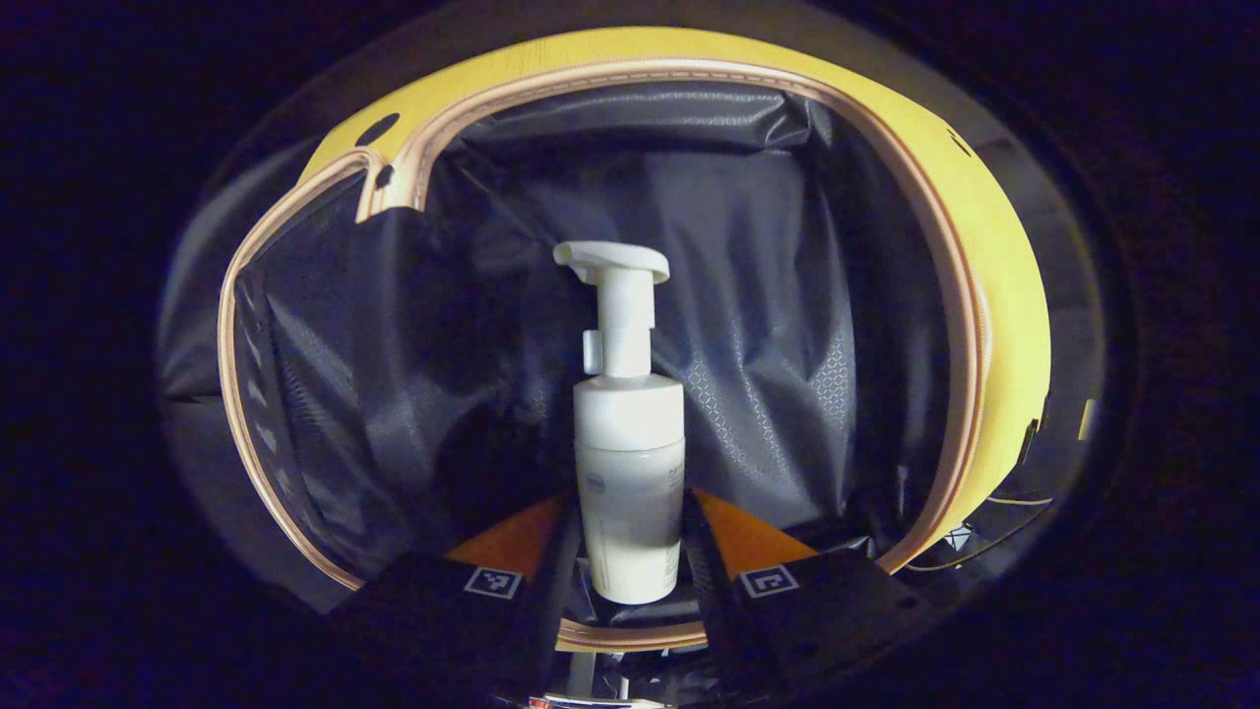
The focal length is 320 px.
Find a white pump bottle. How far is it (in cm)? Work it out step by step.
Location: (627, 402)
Edges: (576, 425), (682, 414)
Size in pixels = sqrt((682 - 576)**2 + (425 - 414)**2) = 107 px
Physical size ~ 3.6 cm
Distance = focal length * physical size / size in pixels = 320 * 3.6 / 107 = 10.8 cm
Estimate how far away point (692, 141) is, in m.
0.122
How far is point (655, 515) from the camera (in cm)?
10.4
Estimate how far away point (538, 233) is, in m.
0.127
